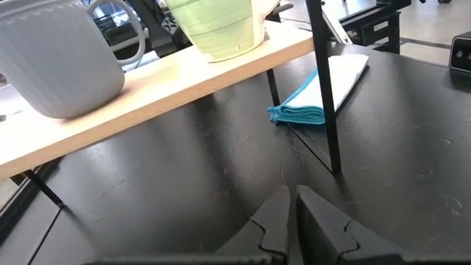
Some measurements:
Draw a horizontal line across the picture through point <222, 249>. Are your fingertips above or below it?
above
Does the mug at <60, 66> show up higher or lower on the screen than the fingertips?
higher
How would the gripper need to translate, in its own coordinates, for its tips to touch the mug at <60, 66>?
178 mm left; 47 mm up; 128 mm forward
